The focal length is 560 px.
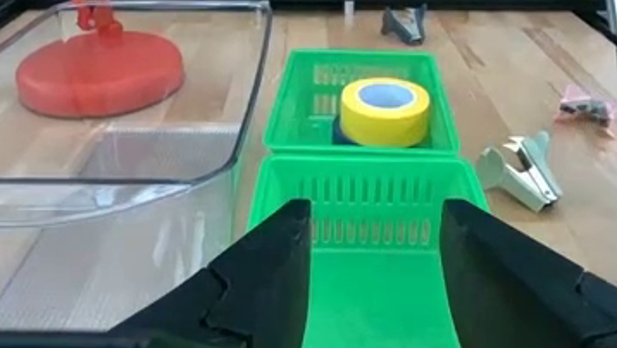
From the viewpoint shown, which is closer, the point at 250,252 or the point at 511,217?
the point at 250,252

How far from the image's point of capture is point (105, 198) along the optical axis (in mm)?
213

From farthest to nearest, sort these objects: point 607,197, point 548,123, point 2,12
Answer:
point 2,12, point 548,123, point 607,197

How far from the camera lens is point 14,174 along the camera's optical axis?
0.403 metres

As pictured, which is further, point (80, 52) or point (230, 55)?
point (230, 55)

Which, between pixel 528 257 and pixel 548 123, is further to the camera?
pixel 548 123

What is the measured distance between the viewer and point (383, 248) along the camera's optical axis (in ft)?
1.111

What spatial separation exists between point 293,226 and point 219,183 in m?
0.134

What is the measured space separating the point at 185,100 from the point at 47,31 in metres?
0.272

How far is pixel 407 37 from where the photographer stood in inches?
24.62

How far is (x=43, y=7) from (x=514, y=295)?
802 millimetres

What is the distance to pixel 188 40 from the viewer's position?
0.634 metres

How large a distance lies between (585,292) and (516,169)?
0.337 m

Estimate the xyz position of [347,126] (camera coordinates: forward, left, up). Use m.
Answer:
(0.384, -0.027, 0.033)

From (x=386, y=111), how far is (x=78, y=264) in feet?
0.693

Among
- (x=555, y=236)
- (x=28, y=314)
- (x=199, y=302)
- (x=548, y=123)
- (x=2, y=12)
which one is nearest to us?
(x=199, y=302)

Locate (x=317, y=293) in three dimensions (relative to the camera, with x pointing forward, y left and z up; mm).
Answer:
(310, -5, -65)

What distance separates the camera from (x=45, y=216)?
0.216m

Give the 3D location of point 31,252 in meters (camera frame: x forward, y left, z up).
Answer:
(0.336, 0.163, -0.046)

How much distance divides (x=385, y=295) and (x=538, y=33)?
490 millimetres

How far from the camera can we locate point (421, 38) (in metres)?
0.628

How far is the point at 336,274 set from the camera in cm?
32.3

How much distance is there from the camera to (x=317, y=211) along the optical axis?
0.333 meters
